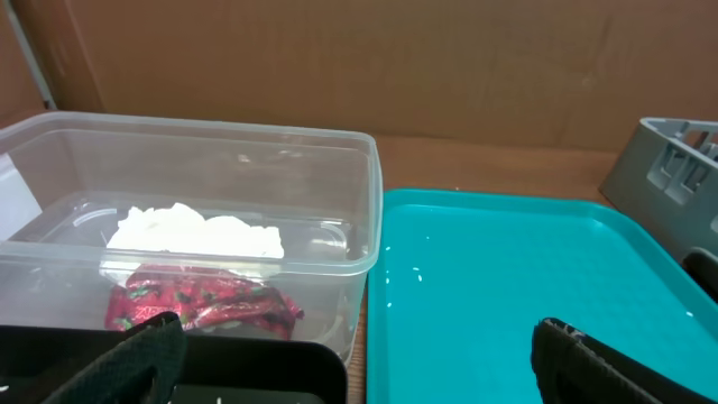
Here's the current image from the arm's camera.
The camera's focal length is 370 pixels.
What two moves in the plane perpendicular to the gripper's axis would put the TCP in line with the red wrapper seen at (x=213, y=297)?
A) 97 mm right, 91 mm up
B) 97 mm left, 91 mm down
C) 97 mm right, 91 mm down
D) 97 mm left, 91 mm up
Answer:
B) 97 mm left, 91 mm down
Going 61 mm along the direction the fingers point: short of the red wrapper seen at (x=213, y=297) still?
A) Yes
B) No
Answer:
A) Yes
